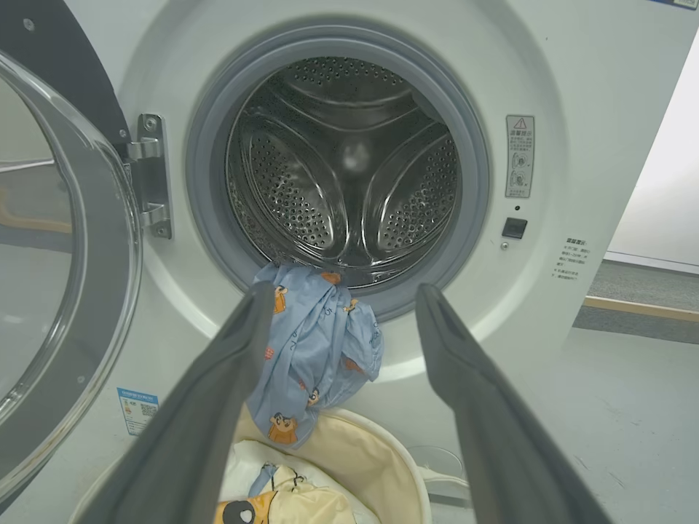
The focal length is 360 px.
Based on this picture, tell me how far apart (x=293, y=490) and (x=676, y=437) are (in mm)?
870

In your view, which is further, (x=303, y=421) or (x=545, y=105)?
(x=303, y=421)

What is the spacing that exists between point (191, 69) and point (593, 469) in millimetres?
920

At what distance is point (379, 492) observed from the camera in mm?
456

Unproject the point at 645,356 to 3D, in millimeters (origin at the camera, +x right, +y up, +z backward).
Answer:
(887, -284, -1043)

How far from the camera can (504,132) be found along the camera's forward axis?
343mm

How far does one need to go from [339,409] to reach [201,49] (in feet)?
1.448

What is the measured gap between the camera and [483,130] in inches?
13.63

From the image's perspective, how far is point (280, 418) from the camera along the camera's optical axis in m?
0.419

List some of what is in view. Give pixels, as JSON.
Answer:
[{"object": "glossy steel drum", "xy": [341, 167]}]

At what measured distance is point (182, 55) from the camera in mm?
340

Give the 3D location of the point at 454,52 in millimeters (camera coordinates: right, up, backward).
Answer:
(96, 192, -318)

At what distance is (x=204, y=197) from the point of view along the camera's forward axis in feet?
1.327

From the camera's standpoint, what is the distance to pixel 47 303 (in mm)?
282

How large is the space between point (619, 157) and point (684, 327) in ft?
3.892

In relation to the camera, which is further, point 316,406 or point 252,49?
point 316,406

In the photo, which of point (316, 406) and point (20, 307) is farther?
point (316, 406)

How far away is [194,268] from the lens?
441mm
